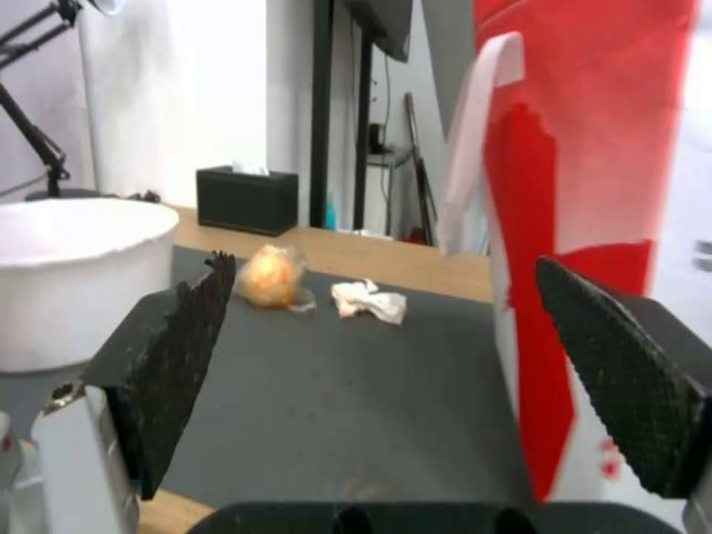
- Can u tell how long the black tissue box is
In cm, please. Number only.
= 22.7
